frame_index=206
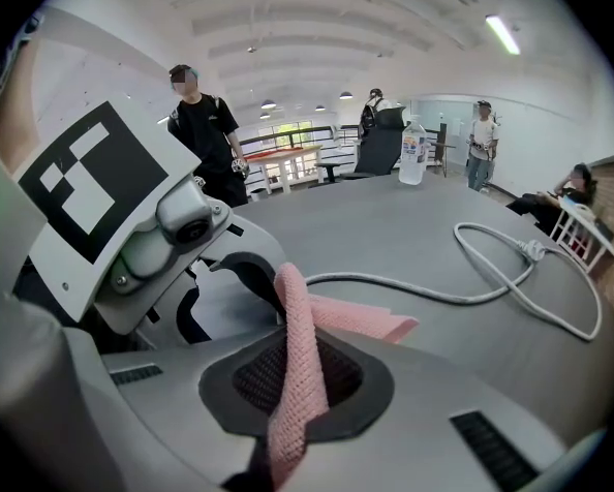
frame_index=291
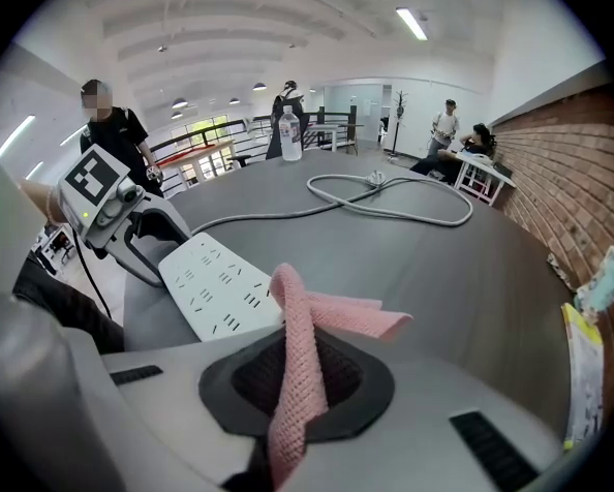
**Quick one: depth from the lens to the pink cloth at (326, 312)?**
4.4 inches.

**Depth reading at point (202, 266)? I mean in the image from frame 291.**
6.3 inches.

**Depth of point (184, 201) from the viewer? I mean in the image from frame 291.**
14.9 inches.

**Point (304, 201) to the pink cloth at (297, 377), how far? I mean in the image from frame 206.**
14.6 inches.

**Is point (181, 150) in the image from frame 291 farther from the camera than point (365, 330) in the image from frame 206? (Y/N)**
Y.

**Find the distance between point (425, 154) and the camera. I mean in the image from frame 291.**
133.8 inches.

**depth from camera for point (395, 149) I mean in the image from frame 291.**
154.3 inches.

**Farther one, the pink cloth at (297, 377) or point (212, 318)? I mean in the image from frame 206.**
Point (212, 318).

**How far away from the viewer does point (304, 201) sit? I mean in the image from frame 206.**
15.2 inches.

